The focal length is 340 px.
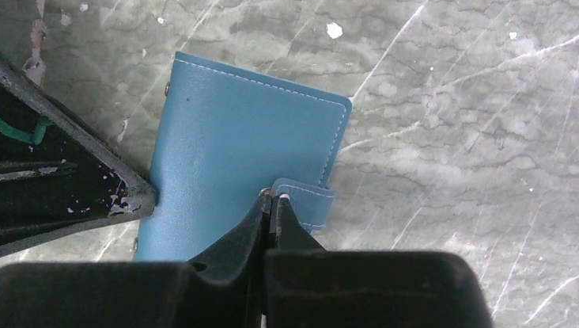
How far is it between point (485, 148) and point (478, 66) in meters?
0.047

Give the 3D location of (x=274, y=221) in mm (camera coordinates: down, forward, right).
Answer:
(20, 118, -5)

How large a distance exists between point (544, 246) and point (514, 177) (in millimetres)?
64

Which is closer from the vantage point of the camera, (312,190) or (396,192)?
(312,190)

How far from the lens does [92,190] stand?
4.74 inches

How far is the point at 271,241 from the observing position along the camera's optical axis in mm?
102

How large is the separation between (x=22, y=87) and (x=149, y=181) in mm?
67

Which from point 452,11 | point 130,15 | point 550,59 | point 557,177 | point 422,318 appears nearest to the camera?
point 422,318

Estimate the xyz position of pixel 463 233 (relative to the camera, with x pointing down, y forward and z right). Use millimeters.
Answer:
(43, 211, 107)

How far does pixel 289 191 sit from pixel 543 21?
0.529 feet

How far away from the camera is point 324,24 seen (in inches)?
6.13

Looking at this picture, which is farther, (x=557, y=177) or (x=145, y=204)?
(x=557, y=177)

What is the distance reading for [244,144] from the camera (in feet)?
0.488

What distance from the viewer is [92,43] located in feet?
0.454

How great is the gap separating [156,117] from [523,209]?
0.730 ft

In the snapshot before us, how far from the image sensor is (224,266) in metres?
0.079

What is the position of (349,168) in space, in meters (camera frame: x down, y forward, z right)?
(0.002, 0.181, 0.031)

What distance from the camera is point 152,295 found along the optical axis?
33 mm

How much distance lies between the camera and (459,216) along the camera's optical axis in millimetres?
206

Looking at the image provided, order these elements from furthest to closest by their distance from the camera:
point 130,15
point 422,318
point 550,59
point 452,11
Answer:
point 550,59, point 452,11, point 130,15, point 422,318

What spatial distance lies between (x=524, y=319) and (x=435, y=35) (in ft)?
0.715

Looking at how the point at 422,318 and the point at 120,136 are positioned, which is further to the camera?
the point at 120,136

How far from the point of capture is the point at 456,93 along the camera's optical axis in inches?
7.12
